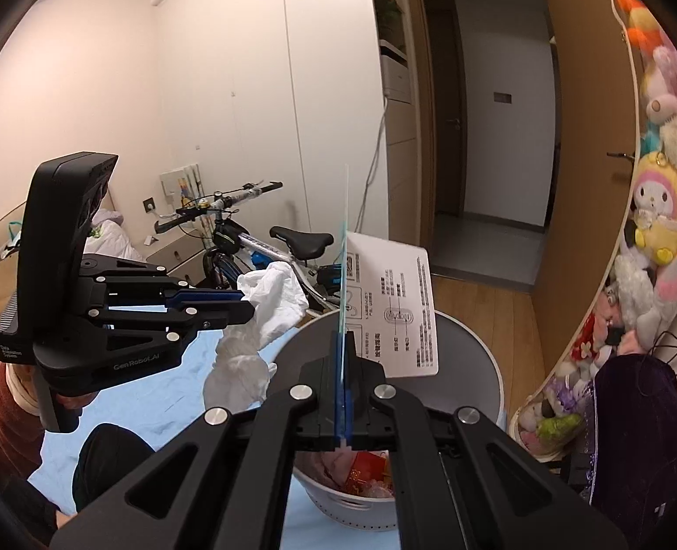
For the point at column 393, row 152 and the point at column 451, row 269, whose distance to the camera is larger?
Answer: point at column 451, row 269
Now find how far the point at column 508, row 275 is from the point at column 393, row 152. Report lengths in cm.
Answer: 129.6
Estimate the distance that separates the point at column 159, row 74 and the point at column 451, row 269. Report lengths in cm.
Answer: 256.2
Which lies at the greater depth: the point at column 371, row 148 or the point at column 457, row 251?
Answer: point at column 457, row 251
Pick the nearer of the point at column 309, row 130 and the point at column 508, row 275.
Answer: point at column 309, row 130
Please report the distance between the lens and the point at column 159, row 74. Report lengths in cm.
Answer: 116.6
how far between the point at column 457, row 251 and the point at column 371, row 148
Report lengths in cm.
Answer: 136.1
